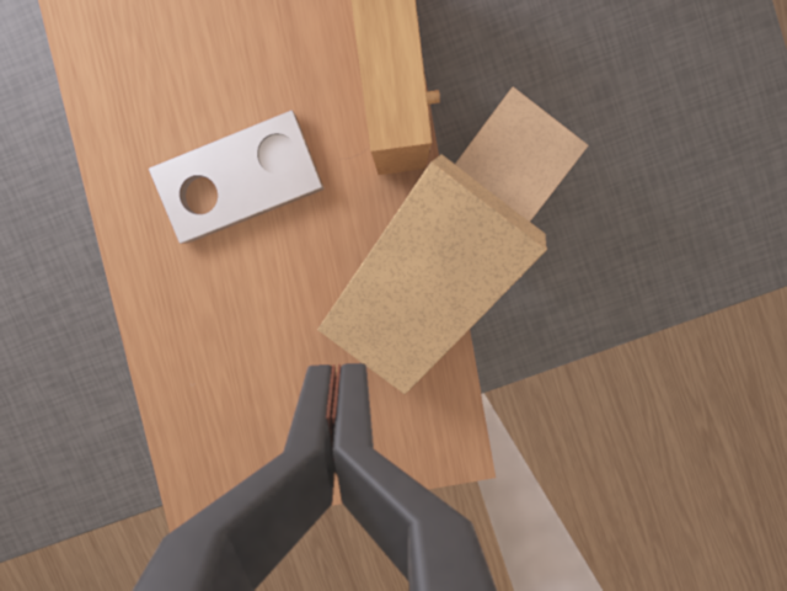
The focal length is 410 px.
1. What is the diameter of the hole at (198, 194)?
Approximately 2.7cm
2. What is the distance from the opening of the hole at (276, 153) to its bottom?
Approximately 0.3cm
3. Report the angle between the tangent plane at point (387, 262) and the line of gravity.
Approximately 64°
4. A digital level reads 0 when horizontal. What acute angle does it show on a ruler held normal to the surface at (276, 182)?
Approximately 90°
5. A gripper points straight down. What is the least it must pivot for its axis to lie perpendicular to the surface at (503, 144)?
Approximately 0°
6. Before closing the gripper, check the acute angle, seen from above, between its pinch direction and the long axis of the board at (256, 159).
Approximately 19°
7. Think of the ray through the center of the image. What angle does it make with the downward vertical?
Approximately 5°
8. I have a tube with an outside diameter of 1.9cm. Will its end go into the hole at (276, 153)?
Yes
